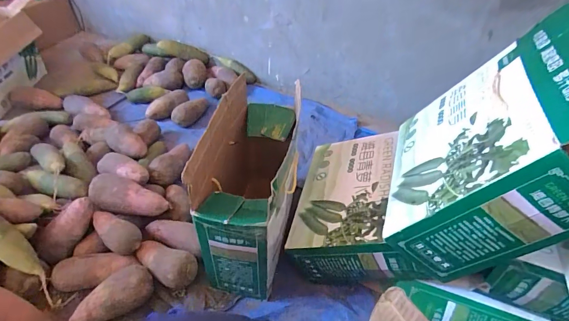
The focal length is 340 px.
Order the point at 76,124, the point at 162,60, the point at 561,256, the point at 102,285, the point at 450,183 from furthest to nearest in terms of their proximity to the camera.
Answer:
the point at 162,60 > the point at 76,124 > the point at 102,285 > the point at 561,256 > the point at 450,183

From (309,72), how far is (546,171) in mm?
946

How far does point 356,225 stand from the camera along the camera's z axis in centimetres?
65.9

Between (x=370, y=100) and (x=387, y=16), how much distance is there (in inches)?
11.05

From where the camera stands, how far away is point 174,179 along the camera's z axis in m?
0.92

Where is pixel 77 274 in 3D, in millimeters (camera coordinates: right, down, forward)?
(-424, 232, 690)

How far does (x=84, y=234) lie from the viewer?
0.75 meters

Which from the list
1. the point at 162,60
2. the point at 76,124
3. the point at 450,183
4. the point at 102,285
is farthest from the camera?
the point at 162,60

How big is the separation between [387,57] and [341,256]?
714 mm

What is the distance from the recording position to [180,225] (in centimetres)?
80.2

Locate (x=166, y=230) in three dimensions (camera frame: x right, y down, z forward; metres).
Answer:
(-0.278, 0.164, 0.793)

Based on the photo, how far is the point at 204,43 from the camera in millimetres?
1328

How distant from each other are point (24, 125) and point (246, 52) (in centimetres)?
76.6

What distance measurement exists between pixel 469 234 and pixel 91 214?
73.7 cm

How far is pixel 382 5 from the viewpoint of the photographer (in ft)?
3.28

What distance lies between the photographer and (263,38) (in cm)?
122.7

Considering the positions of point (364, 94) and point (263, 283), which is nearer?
point (263, 283)

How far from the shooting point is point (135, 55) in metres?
1.36

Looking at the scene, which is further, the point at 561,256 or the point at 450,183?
the point at 561,256

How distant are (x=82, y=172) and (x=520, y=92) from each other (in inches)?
36.51

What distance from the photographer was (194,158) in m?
0.55

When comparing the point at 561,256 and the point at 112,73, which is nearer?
the point at 561,256

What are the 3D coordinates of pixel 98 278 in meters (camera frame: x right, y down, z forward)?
(-0.383, 0.241, 0.694)
